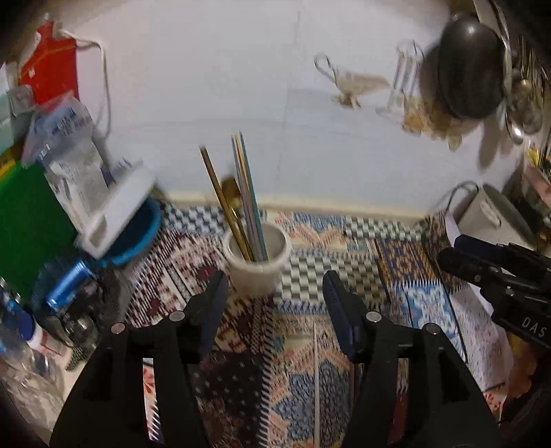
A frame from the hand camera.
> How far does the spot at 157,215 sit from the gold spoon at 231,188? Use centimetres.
Looks like 17 cm.
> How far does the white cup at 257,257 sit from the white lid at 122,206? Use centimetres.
Looks like 21 cm.
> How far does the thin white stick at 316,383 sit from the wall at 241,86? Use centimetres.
Looks like 45 cm.
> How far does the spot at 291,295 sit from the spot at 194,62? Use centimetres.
Looks like 41 cm.
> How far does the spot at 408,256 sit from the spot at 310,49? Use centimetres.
Looks like 46 cm.
